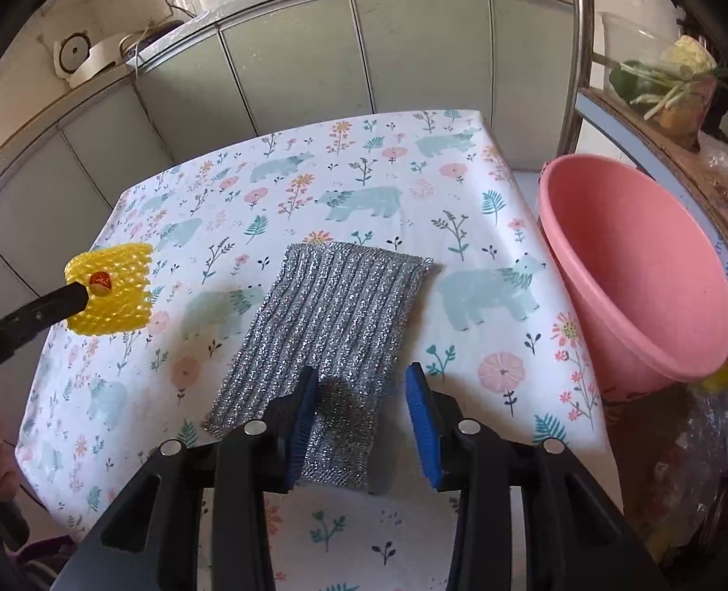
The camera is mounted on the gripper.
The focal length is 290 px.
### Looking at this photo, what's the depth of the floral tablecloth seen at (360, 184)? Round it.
22 cm

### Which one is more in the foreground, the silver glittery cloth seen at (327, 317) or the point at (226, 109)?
The silver glittery cloth seen at (327, 317)

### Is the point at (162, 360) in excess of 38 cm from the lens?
No

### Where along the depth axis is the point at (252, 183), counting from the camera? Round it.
26 cm

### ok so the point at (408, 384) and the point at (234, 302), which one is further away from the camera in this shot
The point at (234, 302)

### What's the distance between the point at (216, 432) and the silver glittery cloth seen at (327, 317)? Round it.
9 cm

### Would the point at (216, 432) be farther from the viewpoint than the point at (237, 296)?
No

